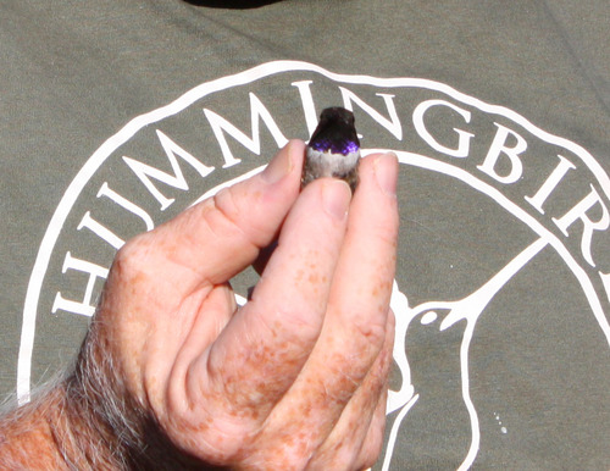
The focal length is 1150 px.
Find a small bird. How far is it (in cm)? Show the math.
Pixel: (333, 148)
Endpoints: (328, 176), (340, 107)
Span in pixels = √((340 − 328)² + (176 − 107)²) = 70 px
Physical span ≈ 2.5 cm
Distance = focal length × physical span / span in pixels = 1150 × 2.5 / 70 = 41.1 cm
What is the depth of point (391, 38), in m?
0.599
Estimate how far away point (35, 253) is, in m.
0.510
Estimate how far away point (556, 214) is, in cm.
58.2
